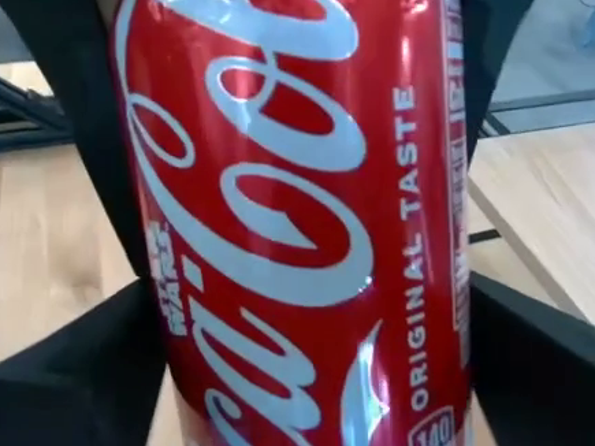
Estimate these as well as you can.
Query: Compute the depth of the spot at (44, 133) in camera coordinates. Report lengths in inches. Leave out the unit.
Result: 18.8
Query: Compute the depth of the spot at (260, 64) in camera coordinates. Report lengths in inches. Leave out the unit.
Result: 2.4
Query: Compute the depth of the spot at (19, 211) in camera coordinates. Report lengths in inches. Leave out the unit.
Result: 16.7
